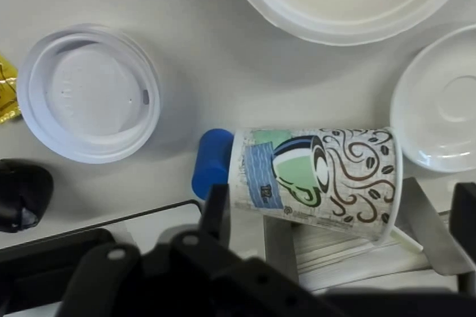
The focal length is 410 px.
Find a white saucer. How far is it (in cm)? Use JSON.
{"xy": [471, 98], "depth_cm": 33.2}
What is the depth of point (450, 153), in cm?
34.9
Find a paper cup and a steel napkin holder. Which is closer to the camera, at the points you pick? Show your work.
Paper cup: pixel (316, 181), depth ≈ 26.8 cm
Steel napkin holder: pixel (435, 231), depth ≈ 31.1 cm
Compare the depths: 26.8 < 31.1
Answer: paper cup
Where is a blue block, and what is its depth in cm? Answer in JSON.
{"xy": [212, 161], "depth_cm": 28.5}
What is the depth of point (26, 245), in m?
0.374
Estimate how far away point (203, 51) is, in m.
0.305
